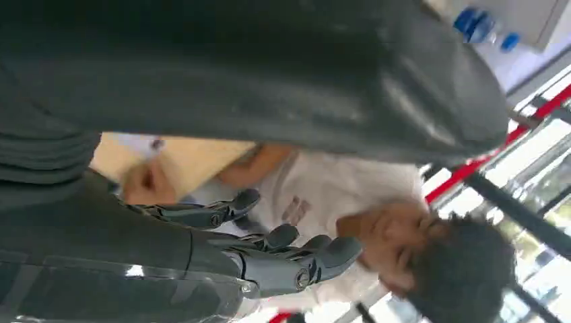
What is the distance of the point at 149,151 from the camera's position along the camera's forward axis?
0.55 meters
